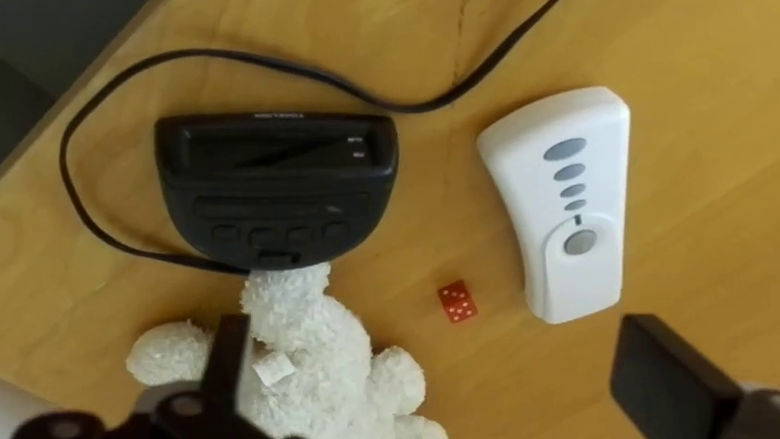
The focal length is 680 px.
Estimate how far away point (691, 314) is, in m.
0.418
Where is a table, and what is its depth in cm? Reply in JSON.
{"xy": [8, 272], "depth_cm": 33.2}
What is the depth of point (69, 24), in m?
0.481
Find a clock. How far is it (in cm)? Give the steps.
Pixel: (276, 174)
Edge pixels: (162, 193), (391, 193)
Span in the image = 391 - 162 = 229 px
Actual span ≈ 9.1 cm
Distance from the camera = focal length * actual span / span in the image = 680 * 9.1 / 229 = 27.0 cm
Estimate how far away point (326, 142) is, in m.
0.275
